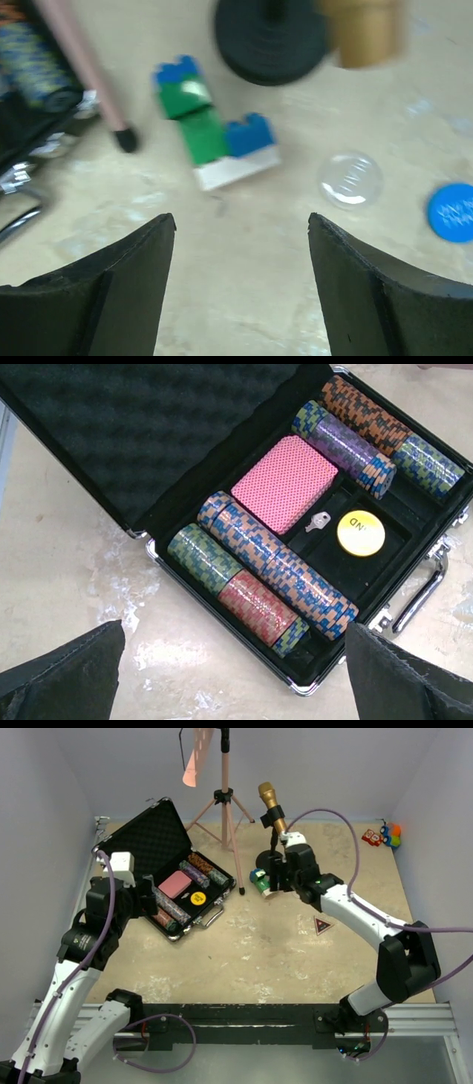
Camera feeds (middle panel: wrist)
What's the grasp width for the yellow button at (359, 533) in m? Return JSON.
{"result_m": 0.051}
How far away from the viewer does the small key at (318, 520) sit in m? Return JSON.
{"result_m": 0.409}
